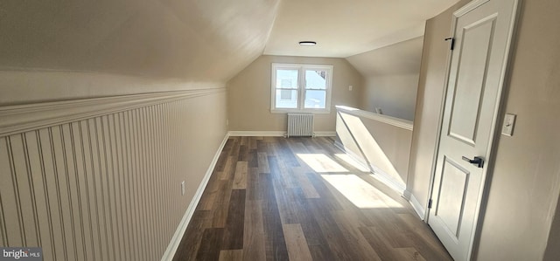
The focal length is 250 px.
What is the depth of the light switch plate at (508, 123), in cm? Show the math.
Edge pixels: (510, 113), (506, 135)
Real span ≈ 13.8 cm
Span in the image = √((510 − 506)² + (135 − 113)²) = 22 px
Depth = focal length × real span / span in the image = 250 × 13.8 / 22 = 156.8 cm
